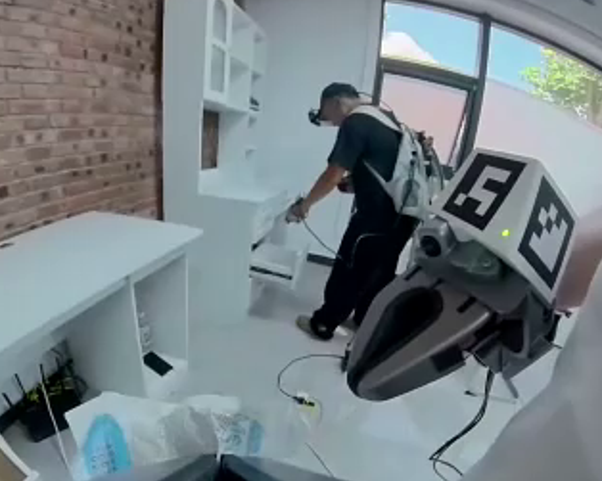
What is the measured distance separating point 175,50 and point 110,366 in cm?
180.7

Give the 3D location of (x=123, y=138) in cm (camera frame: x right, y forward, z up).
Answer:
(-96.5, 147.5, 63.3)

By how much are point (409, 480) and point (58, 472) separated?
4.909ft

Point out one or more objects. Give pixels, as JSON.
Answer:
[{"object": "person", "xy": [370, 204]}]

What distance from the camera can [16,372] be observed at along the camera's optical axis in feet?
2.545

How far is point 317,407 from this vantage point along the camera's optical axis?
1.291m

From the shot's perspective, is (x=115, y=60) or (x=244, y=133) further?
(x=244, y=133)

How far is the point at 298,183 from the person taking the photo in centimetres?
315.2

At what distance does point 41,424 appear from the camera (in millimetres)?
759

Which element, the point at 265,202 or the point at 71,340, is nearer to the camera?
the point at 71,340

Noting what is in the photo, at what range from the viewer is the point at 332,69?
9.534 ft

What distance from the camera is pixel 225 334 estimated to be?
170.2 cm

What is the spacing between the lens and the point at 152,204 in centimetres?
180.4

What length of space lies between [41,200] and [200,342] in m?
1.166

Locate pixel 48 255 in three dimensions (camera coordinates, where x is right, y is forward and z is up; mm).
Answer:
(-818, 738, -8)

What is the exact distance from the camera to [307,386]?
1425 mm

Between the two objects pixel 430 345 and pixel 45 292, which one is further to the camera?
pixel 45 292

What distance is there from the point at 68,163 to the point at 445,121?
3.471 m
